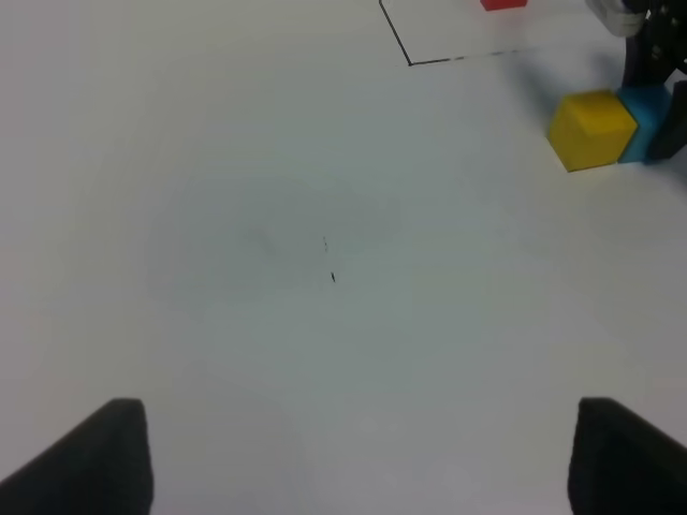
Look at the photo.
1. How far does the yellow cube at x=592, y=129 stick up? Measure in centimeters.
4.0 centimetres
